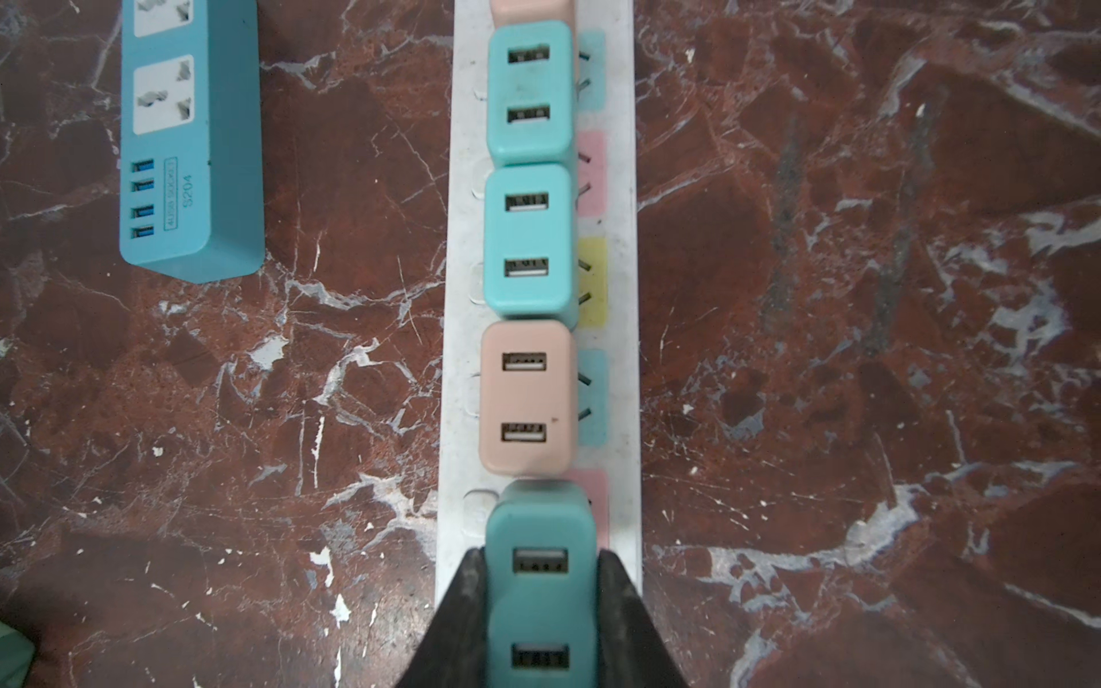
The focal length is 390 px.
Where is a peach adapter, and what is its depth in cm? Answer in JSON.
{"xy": [527, 397], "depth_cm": 10.6}
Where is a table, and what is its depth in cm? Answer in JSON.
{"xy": [835, 356], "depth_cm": 16.6}
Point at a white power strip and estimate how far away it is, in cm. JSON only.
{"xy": [623, 238], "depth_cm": 15.2}
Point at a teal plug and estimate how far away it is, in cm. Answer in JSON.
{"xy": [540, 527], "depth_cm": 8.0}
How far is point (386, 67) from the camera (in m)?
0.210
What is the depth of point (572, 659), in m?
0.062
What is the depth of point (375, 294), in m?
0.198
